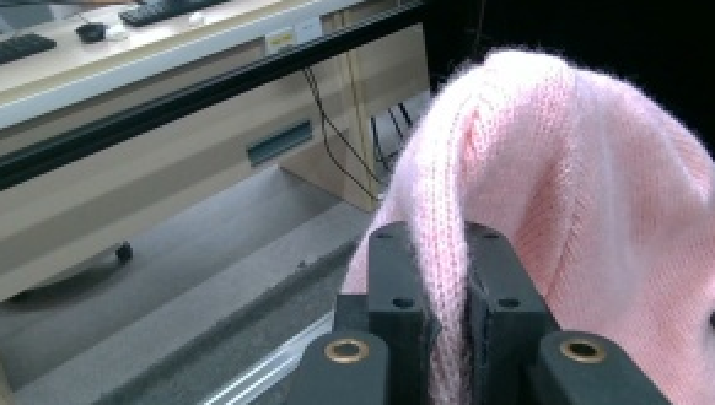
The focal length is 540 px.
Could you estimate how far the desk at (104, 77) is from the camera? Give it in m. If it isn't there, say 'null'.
That's 1.13 m.
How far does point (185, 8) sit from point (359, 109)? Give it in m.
Somewhere around 0.56 m.
